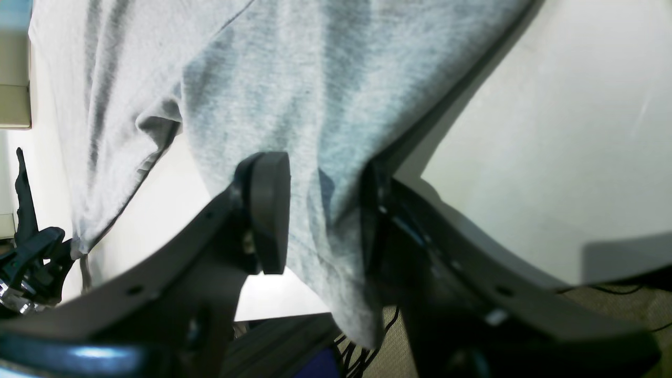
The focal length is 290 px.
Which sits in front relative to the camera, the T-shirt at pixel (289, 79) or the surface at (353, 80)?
the surface at (353, 80)

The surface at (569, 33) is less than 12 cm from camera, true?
yes

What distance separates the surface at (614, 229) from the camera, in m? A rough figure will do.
0.08 m

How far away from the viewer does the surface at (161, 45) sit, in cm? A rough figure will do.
19 cm

